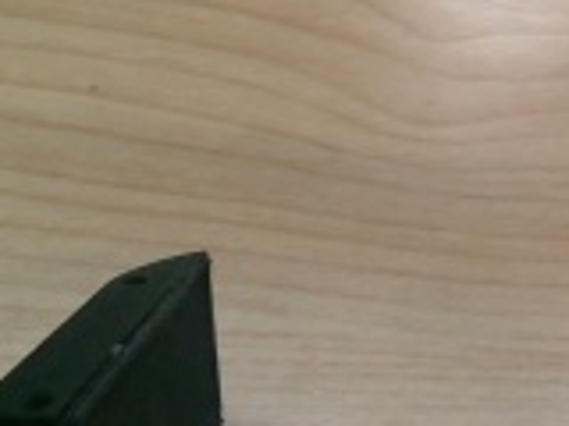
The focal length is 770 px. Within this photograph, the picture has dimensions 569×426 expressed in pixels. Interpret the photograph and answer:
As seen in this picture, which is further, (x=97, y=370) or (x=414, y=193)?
(x=414, y=193)

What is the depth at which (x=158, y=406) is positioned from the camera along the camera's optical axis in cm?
8.0

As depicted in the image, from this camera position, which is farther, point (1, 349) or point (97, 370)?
point (1, 349)

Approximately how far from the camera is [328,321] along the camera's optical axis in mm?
127

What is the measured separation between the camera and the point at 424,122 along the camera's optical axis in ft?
0.501

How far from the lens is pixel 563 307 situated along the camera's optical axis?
13.1 centimetres

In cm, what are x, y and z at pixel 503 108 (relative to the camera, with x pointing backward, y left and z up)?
(-15.6, -4.5, 2.2)

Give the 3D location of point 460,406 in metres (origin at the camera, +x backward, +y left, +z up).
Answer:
(-0.119, -0.028, -0.031)

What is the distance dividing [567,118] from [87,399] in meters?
0.122

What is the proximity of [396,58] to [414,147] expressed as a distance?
0.024 meters

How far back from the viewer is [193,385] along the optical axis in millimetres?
89

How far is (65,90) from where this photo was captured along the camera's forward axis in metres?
0.150

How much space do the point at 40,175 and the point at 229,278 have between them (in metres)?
0.036

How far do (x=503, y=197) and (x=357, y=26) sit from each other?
0.050 m

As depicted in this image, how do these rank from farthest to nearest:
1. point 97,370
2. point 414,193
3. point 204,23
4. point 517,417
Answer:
point 204,23 > point 414,193 > point 517,417 > point 97,370

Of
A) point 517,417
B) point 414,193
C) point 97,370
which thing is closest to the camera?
point 97,370

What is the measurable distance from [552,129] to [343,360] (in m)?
0.069

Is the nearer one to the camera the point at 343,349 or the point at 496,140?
the point at 343,349

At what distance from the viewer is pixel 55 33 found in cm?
15.8

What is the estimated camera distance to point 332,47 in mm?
162

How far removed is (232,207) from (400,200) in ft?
0.098

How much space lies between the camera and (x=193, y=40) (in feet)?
0.524

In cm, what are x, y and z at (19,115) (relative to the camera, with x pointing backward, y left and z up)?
(-14.6, 4.4, 1.7)
